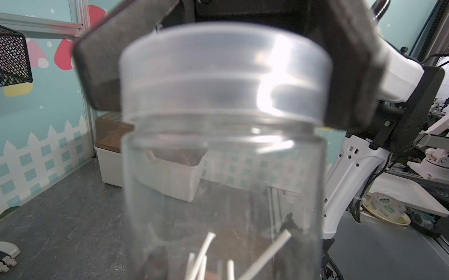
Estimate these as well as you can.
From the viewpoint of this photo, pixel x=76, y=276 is 39.1cm away.
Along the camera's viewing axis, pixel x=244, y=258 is 5.2cm out.
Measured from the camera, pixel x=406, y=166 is 113.8cm away.
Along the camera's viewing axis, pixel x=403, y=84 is 30.6cm out.
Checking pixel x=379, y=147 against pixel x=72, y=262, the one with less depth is pixel x=379, y=147.
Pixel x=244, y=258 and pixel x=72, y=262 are 54.3cm apart.
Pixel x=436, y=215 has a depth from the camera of 77.6cm.
